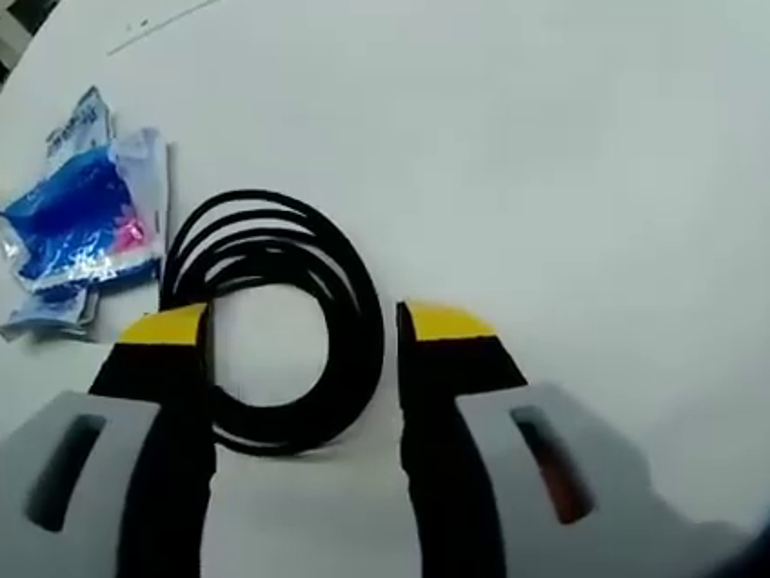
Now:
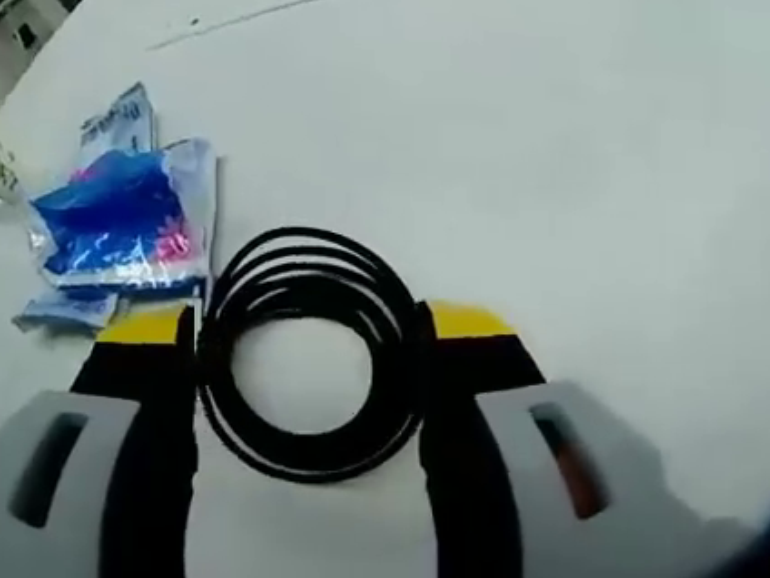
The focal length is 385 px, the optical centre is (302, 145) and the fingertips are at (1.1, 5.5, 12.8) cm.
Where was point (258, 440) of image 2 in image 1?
[225, 416]
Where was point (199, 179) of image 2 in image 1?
[149, 166]
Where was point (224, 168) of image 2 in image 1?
[175, 155]
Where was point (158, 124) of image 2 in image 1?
[115, 124]
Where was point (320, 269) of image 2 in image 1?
[273, 234]
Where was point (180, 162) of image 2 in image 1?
[128, 150]
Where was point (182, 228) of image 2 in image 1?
[136, 214]
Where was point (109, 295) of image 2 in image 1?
[79, 291]
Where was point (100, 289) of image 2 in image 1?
[70, 287]
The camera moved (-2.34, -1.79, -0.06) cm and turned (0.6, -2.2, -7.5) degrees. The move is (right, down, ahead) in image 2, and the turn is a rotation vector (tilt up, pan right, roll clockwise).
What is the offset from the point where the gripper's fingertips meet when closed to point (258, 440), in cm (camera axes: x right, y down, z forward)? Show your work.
In image 1: (225, 416)
Lens distortion: too large to triangulate
Depth ~ 13.4 cm
Right of the camera ~ -2.0 cm
Down from the camera ~ 13.2 cm
From the fingertips = (right, down, depth) - fingertips = (-2.0, 13.2, 13.4) - (1.1, 5.5, 12.8) = (-3.1, 7.7, 0.6) cm
Would the fingertips close on that exact spot? no
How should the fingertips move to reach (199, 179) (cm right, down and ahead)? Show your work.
In image 1: (149, 166)
Lens distortion: too large to triangulate
Depth ~ 22.6 cm
Right of the camera ~ -6.3 cm
Down from the camera ~ 2.1 cm
From the fingertips = (right, down, depth) - fingertips = (-6.3, 2.1, 22.6) - (1.1, 5.5, 12.8) = (-7.4, -3.4, 9.8) cm
Would the fingertips close on that exact spot? no
